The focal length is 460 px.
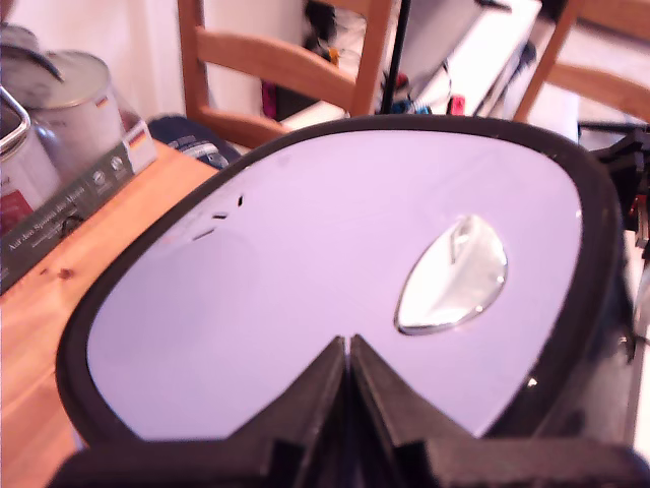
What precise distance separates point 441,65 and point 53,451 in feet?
5.20

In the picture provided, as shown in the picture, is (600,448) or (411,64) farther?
(411,64)

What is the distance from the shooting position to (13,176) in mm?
430

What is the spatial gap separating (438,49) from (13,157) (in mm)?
1545

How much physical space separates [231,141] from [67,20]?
0.32 meters

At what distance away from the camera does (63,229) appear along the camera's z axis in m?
0.51

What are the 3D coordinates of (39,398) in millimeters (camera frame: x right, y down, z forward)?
(-253, 136, 403)

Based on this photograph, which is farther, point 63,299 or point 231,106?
point 231,106

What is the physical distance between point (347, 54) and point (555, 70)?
27.44 inches

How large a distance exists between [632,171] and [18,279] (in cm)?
58.0

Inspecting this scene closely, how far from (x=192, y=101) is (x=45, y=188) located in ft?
1.45

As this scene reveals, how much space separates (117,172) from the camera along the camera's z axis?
1.781 feet

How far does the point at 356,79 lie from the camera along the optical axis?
2.246ft

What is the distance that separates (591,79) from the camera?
0.90 meters

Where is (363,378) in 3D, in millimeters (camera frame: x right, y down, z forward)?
(8, 31, 103)

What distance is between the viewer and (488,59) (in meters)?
1.65

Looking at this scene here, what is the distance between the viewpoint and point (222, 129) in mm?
873

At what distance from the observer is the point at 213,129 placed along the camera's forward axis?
2.891ft

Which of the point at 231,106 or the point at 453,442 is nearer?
the point at 453,442

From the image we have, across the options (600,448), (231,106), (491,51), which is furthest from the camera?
(491,51)

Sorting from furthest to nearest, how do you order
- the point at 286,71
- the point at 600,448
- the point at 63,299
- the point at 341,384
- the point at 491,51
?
the point at 491,51 > the point at 286,71 > the point at 63,299 > the point at 341,384 > the point at 600,448

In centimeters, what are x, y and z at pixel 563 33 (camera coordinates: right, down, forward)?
(44.2, -39.5, 87.0)

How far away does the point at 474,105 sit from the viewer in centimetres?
147.7
